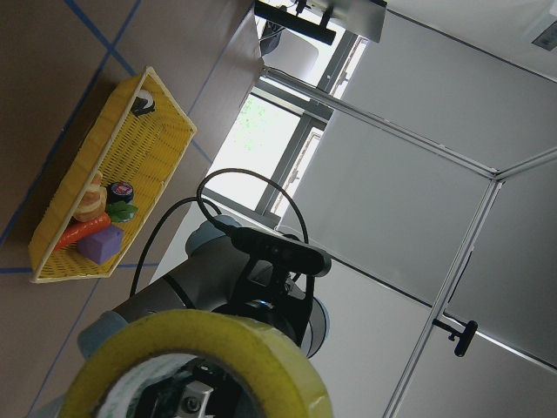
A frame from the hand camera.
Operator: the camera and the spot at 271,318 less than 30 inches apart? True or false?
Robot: true
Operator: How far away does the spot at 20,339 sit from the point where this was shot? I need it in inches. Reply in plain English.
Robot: The spot at 20,339 has a depth from the camera of 31.0 inches.
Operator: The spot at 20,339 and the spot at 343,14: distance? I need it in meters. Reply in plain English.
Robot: Between the spot at 20,339 and the spot at 343,14, the distance is 1.144 meters.
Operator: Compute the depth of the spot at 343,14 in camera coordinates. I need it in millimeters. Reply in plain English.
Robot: The spot at 343,14 lies at roughly 1175 millimeters from the camera.
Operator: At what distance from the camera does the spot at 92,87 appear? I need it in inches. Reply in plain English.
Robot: From the lens, the spot at 92,87 is about 25.6 inches away.
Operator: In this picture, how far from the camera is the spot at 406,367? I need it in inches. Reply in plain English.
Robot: The spot at 406,367 lies at roughly 53.3 inches from the camera.
